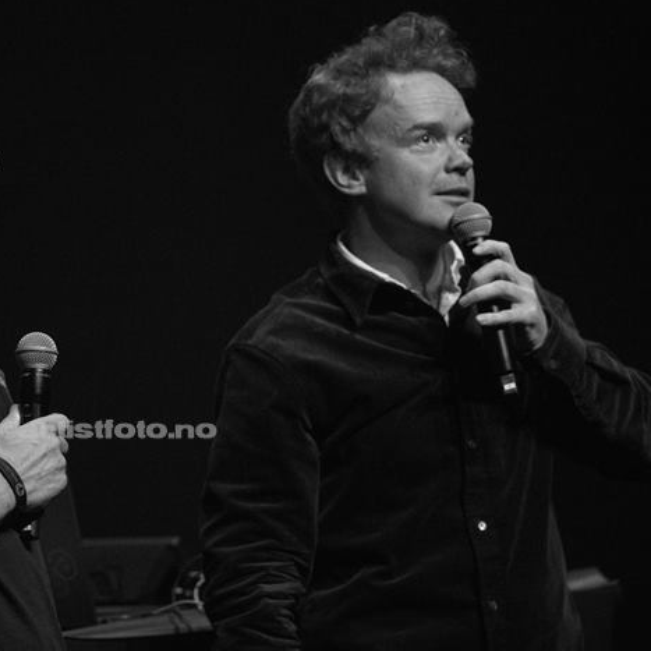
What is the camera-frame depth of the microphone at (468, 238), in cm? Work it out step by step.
Edge pixels: (470, 202), (503, 395)
Physical span across the line of sight ≈ 23.8 cm
Apparent span = √((503 - 470)² + (395 - 202)²) = 196 px
Focal length ≈ 8320 px
Distance = focal length × physical span / apparent span = 8320 × 23.8 / 196 = 1010.3 cm
